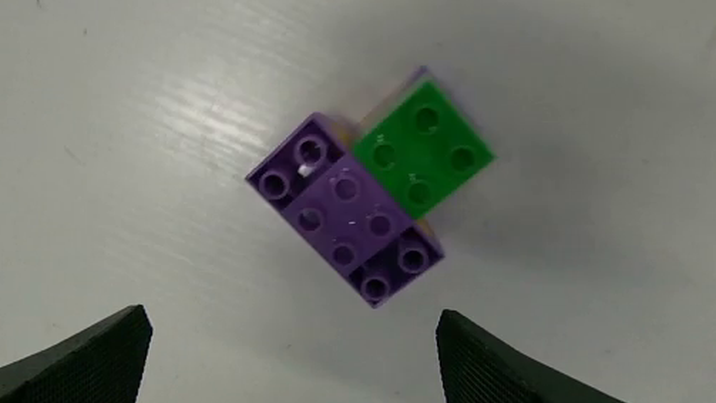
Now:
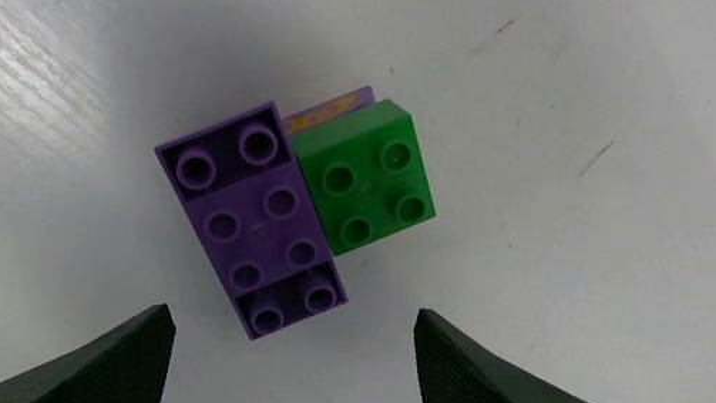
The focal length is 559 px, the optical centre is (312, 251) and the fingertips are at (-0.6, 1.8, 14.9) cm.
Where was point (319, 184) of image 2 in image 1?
[371, 164]
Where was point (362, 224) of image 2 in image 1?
[421, 186]
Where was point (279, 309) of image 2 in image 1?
[382, 276]
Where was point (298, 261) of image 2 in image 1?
[379, 233]
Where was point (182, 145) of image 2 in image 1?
[260, 170]
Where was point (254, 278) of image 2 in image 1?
[349, 256]
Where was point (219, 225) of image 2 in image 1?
[307, 220]
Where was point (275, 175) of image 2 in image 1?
[335, 169]
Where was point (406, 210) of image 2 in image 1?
[458, 161]
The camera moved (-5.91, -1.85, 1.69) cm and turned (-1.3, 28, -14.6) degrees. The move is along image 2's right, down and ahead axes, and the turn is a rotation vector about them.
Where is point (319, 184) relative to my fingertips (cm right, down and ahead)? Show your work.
Same point in image 1: (371, 164)
Lens distortion: small
Without the rotation = (371, 164) rotated by (1.3, -28, 14.6) degrees = (114, 127)
Parallax in x = 114 - 319 = -205 px
Pixels from centre = 114 - 312 = -198 px
Depth = (focal length * move right - pixels from centre * move ahead) / parallax = (559 * (-5.91) - (-198) * 1.69) / (-205) = (-3303.69 - (-334.62)) / (-205) = -2969.07 / (-205) = 14.5 cm
Right of the camera = (x - centre x) * depth / focal length = (319 - 312) * 14.5 / 559 = 0.2 cm
Down from the camera = (y - centre y) * depth / focal length = (184 - 251) * 14.5 / 559 = -1.7 cm
From the fingertips = (right, down, depth) - fingertips = (0.2, -1.7, 14.5) - (-0.6, 1.8, 14.9) = (0.8, -3.5, -0.4) cm
If I closed now, would that point be between the fingertips? no
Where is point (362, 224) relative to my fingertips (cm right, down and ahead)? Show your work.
Same point in image 1: (421, 186)
Lens distortion: small
Without the rotation = (421, 186) rotated by (1.3, -28, 14.6) degrees = (160, 166)
Parallax in x = 160 - 362 = -202 px
Pixels from centre = 160 - 312 = -152 px
Depth = (focal length * move right - pixels from centre * move ahead) / parallax = (559 * (-5.91) - (-152) * 1.69) / (-202) = (-3303.69 - (-256.88)) / (-202) = -3046.81 / (-202) = 15.1 cm
Right of the camera = (x - centre x) * depth / focal length = (362 - 312) * 15.1 / 559 = 1.4 cm
Down from the camera = (y - centre y) * depth / focal length = (224 - 251) * 15.1 / 559 = -0.7 cm
From the fingertips = (right, down, depth) - fingertips = (1.4, -0.7, 15.1) - (-0.6, 1.8, 14.9) = (2.0, -2.5, 0.2) cm
If I closed now, would that point be between the fingertips? no
